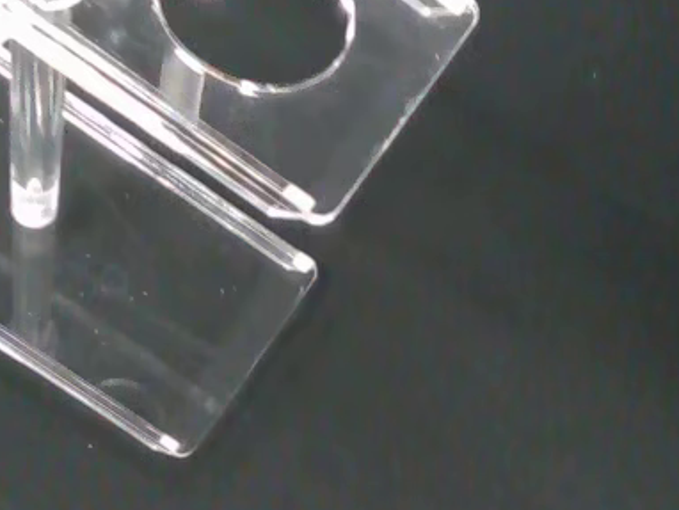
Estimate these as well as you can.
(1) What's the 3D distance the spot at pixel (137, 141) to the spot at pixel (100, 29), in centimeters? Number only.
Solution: 13.5
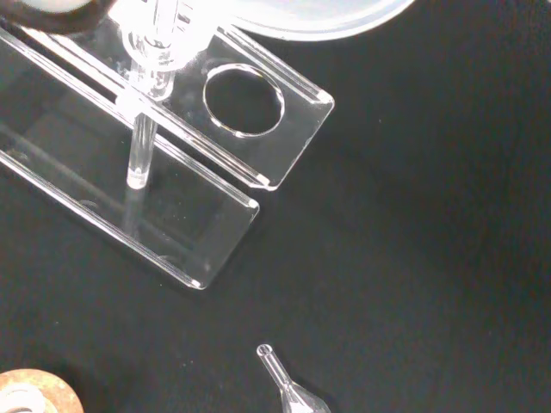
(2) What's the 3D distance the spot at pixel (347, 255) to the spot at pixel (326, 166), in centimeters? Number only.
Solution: 9.2
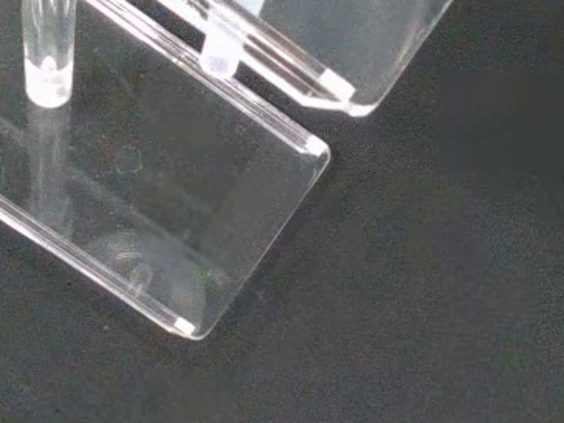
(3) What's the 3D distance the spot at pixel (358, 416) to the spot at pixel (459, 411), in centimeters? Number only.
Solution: 4.1
